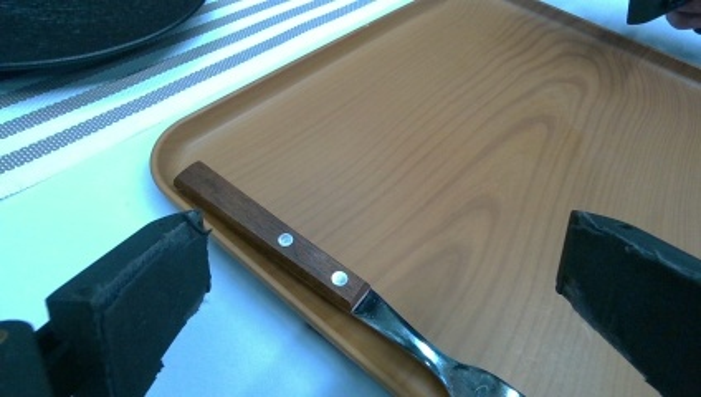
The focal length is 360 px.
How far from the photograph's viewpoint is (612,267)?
0.073 metres

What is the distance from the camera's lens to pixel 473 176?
7.89 inches

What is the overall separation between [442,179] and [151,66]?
0.191m

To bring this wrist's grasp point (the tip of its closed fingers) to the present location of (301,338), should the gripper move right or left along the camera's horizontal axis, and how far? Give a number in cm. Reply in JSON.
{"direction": "left", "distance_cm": 2.8}

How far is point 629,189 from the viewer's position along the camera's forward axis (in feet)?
0.699

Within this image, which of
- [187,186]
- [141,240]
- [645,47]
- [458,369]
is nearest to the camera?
[141,240]

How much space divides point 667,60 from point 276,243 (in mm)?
381

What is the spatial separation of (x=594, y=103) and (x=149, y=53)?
0.316 metres

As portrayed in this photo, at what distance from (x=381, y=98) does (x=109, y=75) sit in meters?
0.165

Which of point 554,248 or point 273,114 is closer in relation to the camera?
point 554,248

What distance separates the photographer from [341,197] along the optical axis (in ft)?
0.582

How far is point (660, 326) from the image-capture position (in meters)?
0.064

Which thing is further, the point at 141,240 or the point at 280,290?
the point at 280,290

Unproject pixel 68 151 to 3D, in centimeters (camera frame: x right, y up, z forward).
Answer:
(-13.9, 2.3, 17.5)

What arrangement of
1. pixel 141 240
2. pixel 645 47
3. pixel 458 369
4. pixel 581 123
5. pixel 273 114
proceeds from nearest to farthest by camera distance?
pixel 141 240
pixel 458 369
pixel 273 114
pixel 581 123
pixel 645 47

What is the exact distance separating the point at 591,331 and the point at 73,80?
29.6cm

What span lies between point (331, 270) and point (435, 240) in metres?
0.057

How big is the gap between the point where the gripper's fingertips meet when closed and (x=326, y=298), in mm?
48

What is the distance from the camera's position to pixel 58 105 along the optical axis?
192 millimetres

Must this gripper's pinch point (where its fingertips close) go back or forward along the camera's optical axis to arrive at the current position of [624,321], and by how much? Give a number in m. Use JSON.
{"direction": "back", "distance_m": 0.043}

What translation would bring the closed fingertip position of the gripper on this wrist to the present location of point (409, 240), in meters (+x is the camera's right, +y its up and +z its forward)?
(0.018, -0.012, 0.054)

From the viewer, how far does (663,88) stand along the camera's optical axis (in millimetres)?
297

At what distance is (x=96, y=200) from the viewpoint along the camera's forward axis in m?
0.160

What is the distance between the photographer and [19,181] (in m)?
0.161

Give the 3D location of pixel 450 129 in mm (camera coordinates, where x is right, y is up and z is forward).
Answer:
(62, 43, 222)

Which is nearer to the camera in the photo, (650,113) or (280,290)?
(280,290)

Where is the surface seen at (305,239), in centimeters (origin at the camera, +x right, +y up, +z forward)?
(-1.8, -1.6, 14.5)
